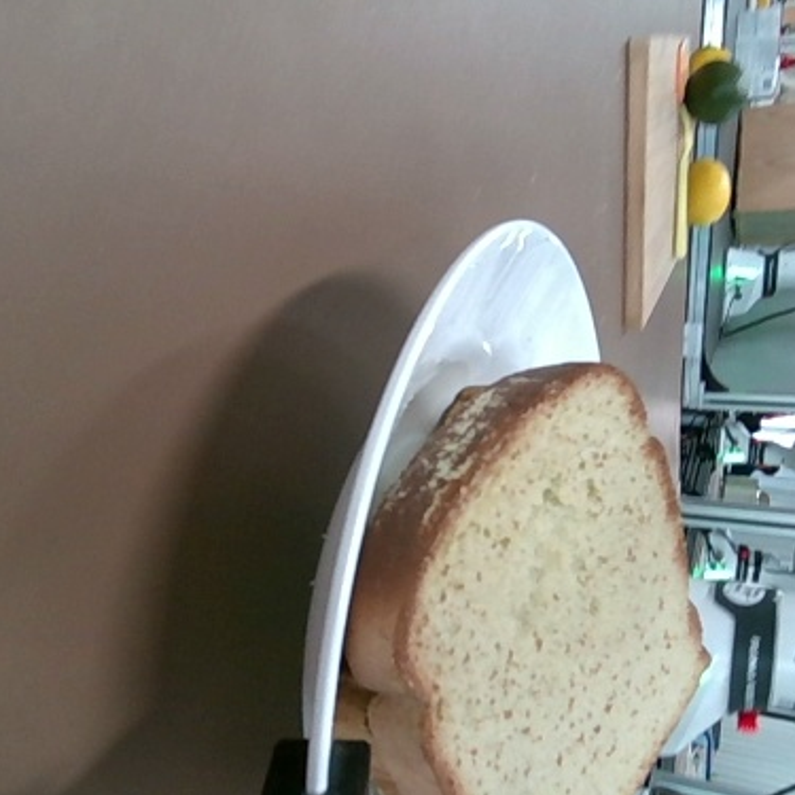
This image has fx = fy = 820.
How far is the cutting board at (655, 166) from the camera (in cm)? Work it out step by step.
Real size ≈ 24.7 cm
Edge pixels: (652, 313), (658, 37)
Size in the image = √((658 − 652)² + (313 − 37)²) = 276 px
Distance = focal length × real size ÷ size in the image = 820 × 24.7 ÷ 276 = 73.4 cm
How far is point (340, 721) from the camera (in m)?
0.190
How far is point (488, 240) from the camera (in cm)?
19.2
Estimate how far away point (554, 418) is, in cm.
20.3
